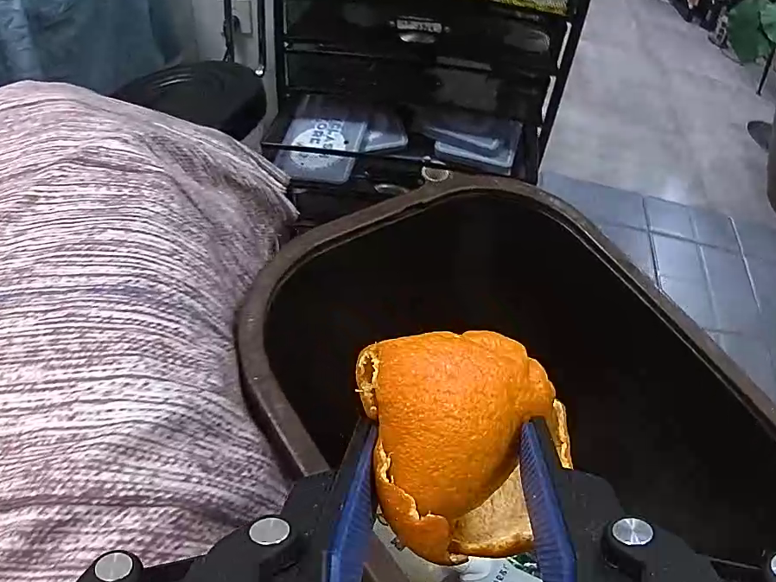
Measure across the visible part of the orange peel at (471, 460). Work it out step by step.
True span ~ 5.2 cm
Edge pixels: (449, 331), (488, 557)
Span in pixels = sqrt((488 - 449)**2 + (557 - 331)**2) = 229 px
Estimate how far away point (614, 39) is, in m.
2.561
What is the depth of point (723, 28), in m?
2.946
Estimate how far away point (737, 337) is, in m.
1.163
